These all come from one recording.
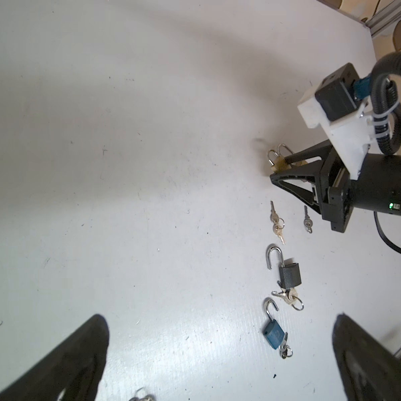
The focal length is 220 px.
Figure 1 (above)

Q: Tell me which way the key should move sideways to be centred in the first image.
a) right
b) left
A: b
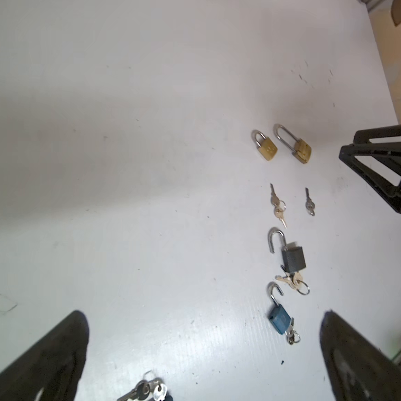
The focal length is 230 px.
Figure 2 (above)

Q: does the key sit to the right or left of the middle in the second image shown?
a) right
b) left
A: a
